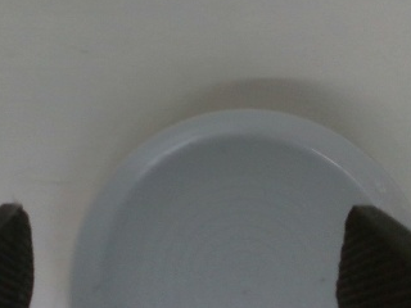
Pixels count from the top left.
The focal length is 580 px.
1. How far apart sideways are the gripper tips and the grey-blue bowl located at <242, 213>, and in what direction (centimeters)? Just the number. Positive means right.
4.0
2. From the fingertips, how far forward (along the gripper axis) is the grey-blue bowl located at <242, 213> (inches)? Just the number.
6.8
